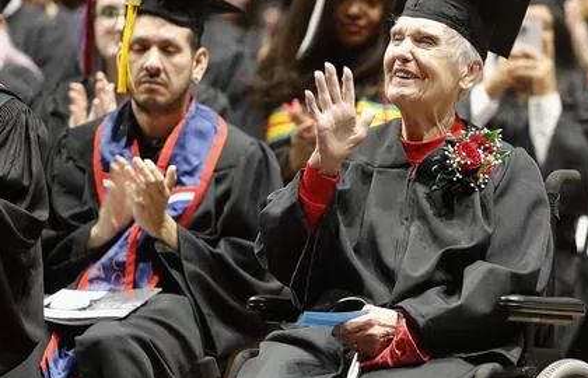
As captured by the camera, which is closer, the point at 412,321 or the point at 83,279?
the point at 412,321

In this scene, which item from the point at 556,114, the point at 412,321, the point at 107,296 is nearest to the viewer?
the point at 412,321

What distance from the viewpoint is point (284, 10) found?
15.8 m

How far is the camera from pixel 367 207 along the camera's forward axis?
32.7 ft

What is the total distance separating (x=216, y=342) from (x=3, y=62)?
4688 millimetres

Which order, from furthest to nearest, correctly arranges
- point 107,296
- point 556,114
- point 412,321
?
1. point 556,114
2. point 107,296
3. point 412,321

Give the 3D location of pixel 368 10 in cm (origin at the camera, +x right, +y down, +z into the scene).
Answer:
(30, -71, 1304)

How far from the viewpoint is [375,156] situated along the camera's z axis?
33.4 feet

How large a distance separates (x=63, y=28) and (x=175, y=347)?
288 inches

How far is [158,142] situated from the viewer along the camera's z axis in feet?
38.9

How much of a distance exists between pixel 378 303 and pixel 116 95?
3.96 m

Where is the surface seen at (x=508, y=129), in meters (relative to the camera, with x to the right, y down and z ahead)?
(0.88, -0.24, 13.38)

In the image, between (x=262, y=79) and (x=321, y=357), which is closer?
(x=321, y=357)

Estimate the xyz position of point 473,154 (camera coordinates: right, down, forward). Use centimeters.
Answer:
(54, -10, 975)

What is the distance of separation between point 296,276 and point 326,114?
610 mm

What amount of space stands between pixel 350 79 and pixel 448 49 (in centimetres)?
63

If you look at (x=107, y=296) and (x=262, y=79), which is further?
(x=262, y=79)

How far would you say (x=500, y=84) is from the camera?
43.4 feet

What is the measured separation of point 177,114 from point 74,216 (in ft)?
1.72

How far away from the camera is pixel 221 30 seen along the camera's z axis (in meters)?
19.2

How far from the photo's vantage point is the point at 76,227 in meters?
11.7

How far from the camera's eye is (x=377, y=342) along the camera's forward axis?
30.3 feet

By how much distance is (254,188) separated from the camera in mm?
11697
